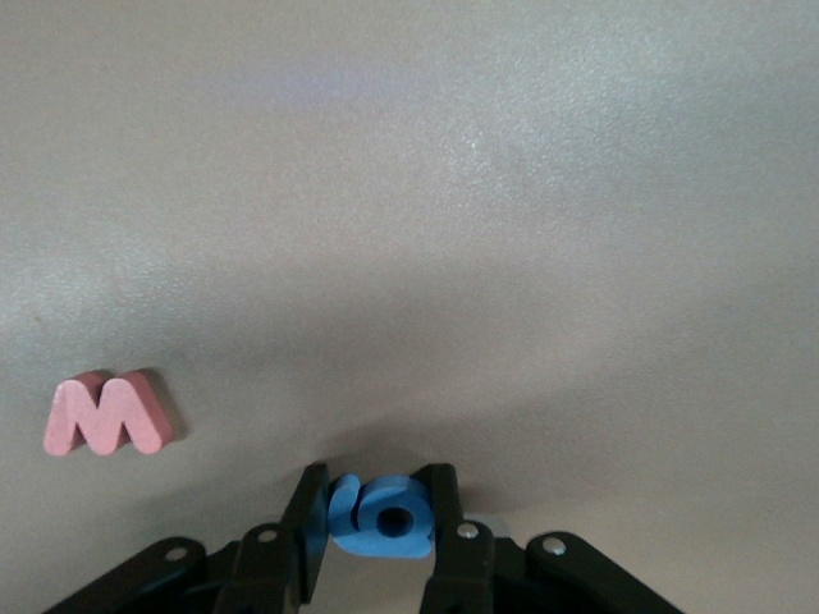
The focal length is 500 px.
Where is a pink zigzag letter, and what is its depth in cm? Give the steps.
Location: (92, 408)
Endpoints: (50, 415), (163, 411)
Apparent size = sqrt((163 - 50)**2 + (415 - 411)**2) = 113 px
True size ~ 3.3 cm
Distance from the camera = focal length * true size / apparent size = 500 * 3.3 / 113 = 14.6 cm
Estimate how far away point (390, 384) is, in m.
0.152
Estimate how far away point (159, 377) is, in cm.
15.2
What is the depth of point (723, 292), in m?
0.147
